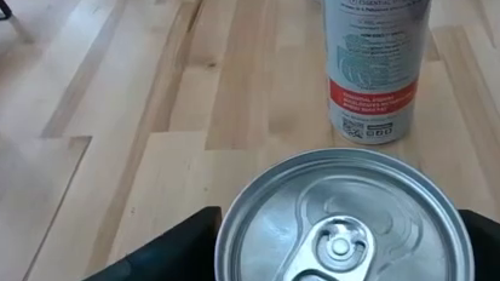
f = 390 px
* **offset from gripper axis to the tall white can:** 27 millimeters to the right, 46 millimeters up.
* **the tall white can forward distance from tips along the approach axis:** 105 millimeters.
